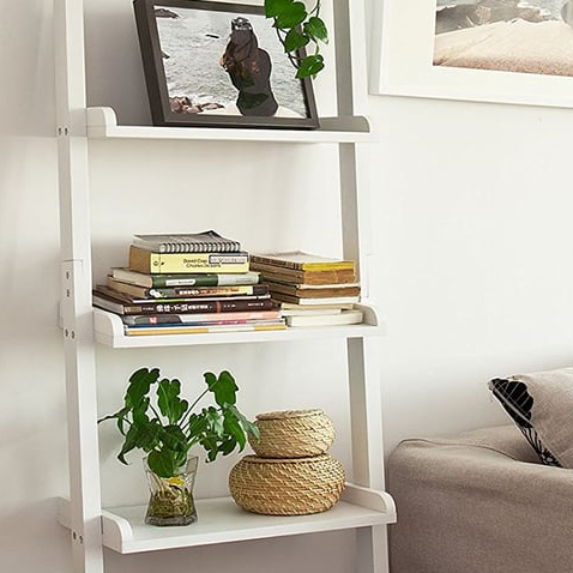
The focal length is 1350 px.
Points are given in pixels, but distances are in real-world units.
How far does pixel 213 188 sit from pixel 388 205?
38 cm

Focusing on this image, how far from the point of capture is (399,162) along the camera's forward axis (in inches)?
107

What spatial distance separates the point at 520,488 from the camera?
2.29 m

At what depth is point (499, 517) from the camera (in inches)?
92.3

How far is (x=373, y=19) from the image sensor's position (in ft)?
8.81

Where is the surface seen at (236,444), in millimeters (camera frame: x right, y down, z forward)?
(-85, 270, 2313)

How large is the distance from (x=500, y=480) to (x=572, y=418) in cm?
19

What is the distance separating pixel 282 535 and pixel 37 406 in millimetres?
493

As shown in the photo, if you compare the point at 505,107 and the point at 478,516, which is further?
the point at 505,107

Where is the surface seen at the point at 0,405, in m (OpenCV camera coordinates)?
(-0.51, 0.21, 2.38)

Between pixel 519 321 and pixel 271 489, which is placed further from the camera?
pixel 519 321

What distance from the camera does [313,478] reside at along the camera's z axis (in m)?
2.38

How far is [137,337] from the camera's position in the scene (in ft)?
7.22

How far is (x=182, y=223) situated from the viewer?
2.54 meters

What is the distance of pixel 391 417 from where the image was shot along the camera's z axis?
9.06 feet

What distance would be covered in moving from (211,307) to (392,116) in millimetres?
663

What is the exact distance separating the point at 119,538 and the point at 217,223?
0.68 m

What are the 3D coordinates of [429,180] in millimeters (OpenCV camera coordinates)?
(290, -215, 2764)

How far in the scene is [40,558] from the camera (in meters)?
2.41

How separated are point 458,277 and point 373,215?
0.25 metres

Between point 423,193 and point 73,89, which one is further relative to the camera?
point 423,193
